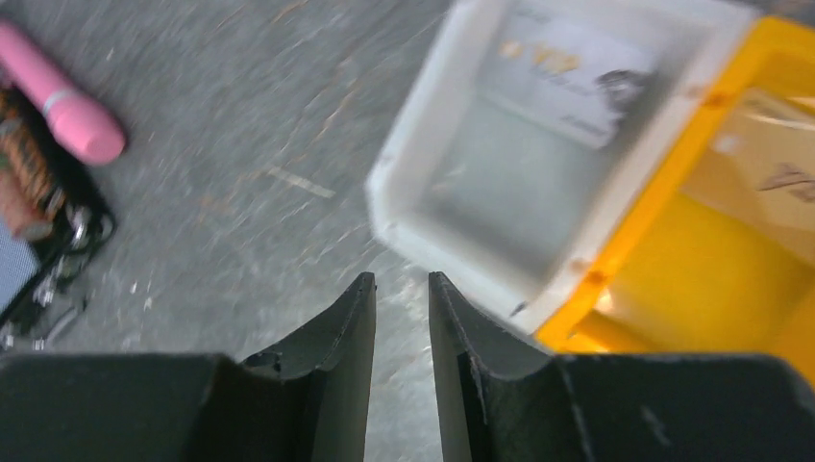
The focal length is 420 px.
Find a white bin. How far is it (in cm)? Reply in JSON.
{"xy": [502, 196], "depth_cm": 27.8}
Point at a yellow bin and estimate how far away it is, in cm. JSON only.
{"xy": [697, 284], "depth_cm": 24.1}
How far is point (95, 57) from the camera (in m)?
0.414
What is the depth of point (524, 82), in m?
0.244
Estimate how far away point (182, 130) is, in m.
0.381
